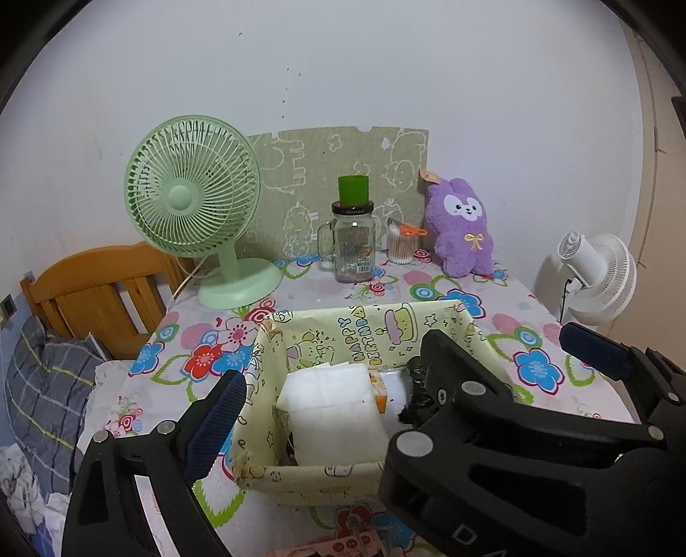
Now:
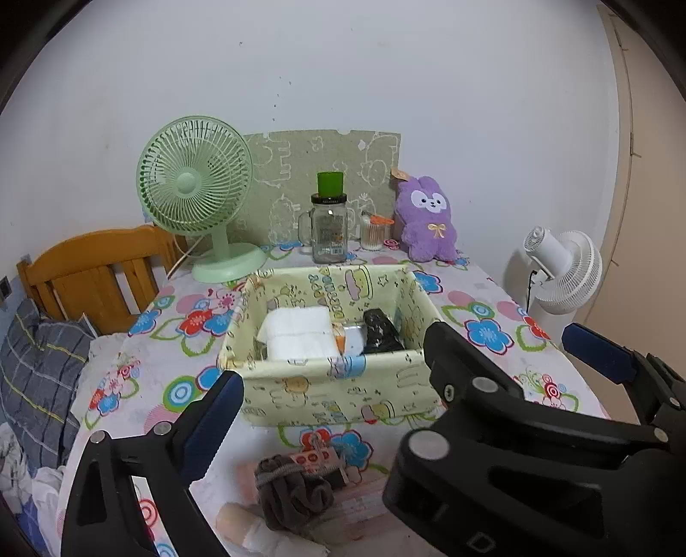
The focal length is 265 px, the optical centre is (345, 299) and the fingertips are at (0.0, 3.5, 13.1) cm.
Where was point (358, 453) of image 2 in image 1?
[402, 533]
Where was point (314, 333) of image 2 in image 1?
[351, 403]
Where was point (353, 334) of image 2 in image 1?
[393, 383]
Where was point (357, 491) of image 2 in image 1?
out of view
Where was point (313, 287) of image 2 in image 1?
[344, 332]
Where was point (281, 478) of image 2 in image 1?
out of view
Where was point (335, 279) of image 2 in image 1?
[371, 321]
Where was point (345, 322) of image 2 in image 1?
[382, 368]
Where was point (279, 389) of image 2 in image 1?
[312, 492]
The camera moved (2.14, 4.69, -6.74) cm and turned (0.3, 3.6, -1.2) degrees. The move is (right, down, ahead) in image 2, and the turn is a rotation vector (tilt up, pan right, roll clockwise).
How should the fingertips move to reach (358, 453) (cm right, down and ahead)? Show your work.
Same point in image 1: (402, 533)
Lens distortion: too large to triangulate
Depth ≈ 21.6 cm
Right of the camera ≈ 1.1 cm
Down from the camera ≈ 14.3 cm
From the fingertips = (right, down, depth) - fingertips = (1.1, 14.3, 21.6) - (0.0, 3.5, 13.1) = (1.1, 10.8, 8.5) cm
Between the fingers? no
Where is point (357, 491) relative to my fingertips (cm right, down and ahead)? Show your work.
Same point in image 1: out of view, so can't triangulate
Depth ≈ 17.6 cm
Right of the camera ≈ 1.0 cm
Down from the camera ≈ 15.9 cm
From the fingertips = (right, down, depth) - fingertips = (1.0, 15.9, 17.6) - (0.0, 3.5, 13.1) = (1.0, 12.4, 4.5) cm
Between the fingers? no
